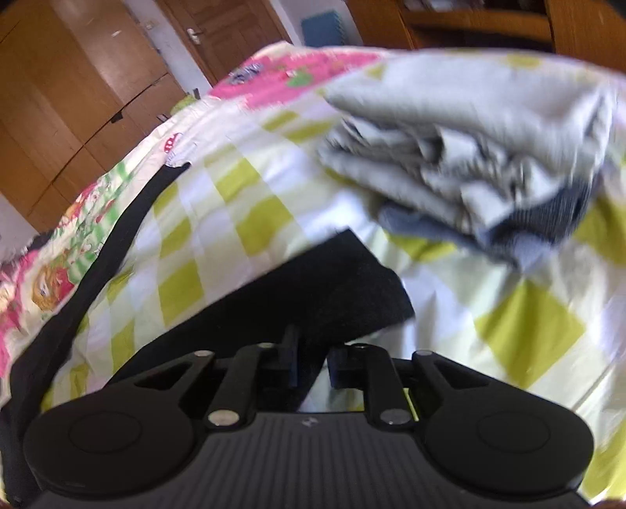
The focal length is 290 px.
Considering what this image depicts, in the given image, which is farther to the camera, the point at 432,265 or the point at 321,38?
the point at 321,38

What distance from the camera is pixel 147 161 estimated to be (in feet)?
2.077

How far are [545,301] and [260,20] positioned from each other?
2985 mm

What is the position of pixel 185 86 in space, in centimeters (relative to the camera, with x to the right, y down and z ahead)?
(-110.7, -157.3, 207.5)

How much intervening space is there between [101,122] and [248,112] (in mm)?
1815

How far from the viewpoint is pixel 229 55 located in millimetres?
2075

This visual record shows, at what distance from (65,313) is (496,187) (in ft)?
2.009

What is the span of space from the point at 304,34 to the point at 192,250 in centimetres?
263.5

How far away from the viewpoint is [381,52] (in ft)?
1.662

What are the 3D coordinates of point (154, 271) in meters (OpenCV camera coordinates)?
(-0.191, 0.010, 0.323)

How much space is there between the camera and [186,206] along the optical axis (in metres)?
0.380

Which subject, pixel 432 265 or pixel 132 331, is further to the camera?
pixel 132 331

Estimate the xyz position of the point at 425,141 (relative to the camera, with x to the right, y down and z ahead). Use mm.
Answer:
(66, -69, 146)

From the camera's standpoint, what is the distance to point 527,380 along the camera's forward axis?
0.113 meters

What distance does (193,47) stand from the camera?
1.890m

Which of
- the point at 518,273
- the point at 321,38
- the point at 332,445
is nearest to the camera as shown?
the point at 332,445

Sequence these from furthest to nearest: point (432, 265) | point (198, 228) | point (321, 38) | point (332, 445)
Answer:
point (321, 38), point (198, 228), point (432, 265), point (332, 445)

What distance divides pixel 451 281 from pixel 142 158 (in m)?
0.923

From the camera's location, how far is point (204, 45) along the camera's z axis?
1.920 metres

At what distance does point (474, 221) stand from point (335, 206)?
0.135m

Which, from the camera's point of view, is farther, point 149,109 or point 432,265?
point 149,109

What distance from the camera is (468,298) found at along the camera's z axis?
158 millimetres

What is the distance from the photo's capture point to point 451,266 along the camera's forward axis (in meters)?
0.176
